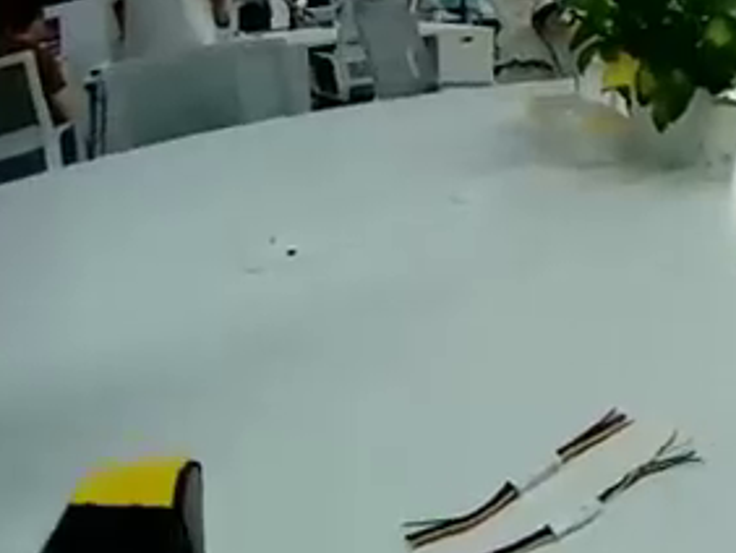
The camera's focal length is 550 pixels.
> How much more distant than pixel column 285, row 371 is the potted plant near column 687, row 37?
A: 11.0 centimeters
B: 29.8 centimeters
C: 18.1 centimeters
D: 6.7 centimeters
C
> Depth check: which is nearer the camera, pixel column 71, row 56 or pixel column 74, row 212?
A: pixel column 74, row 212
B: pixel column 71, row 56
A
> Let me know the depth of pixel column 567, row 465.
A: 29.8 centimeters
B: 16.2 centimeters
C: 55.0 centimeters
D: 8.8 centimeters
A
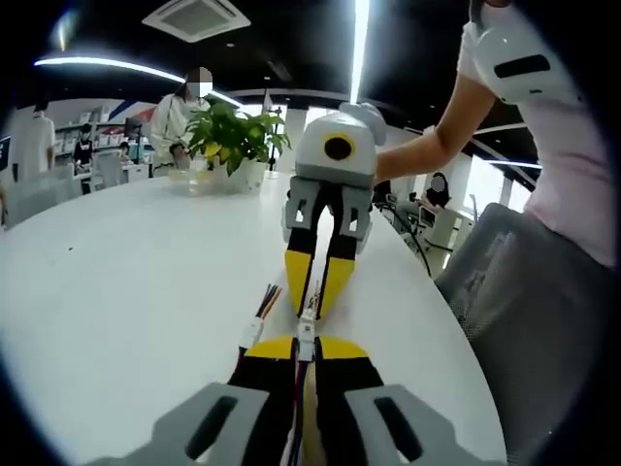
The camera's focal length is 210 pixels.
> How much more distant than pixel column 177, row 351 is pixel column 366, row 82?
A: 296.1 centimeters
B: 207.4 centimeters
A
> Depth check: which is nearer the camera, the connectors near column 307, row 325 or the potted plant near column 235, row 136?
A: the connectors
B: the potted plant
A
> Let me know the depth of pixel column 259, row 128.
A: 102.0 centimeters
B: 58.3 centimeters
B
